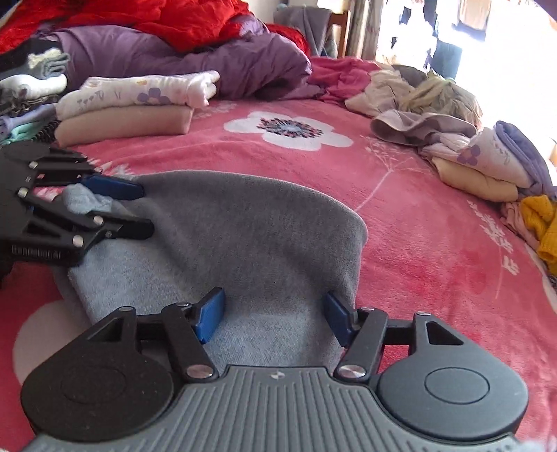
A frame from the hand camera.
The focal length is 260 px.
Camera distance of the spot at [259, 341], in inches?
Its depth is about 4.4 inches.
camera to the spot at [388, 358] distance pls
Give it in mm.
130 millimetres.
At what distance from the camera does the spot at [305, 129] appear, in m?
Roughly 0.479 metres.
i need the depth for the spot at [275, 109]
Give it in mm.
It's about 587 millimetres away.
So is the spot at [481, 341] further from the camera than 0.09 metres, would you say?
yep
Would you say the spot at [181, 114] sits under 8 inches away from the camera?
nope
